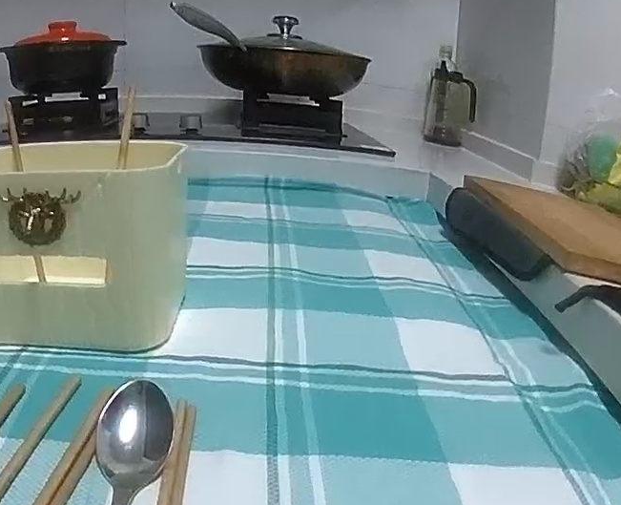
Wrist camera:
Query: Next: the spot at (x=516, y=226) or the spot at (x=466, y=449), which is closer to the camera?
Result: The spot at (x=466, y=449)
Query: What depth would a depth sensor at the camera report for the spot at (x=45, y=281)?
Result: 35.4 centimeters
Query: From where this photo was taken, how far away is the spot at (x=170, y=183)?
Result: 36.7 centimeters
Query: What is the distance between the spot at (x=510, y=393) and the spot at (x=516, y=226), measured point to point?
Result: 24.3 centimeters
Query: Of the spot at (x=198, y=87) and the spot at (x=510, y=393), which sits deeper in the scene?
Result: The spot at (x=198, y=87)
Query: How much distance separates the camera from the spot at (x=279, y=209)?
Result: 76.2 centimeters
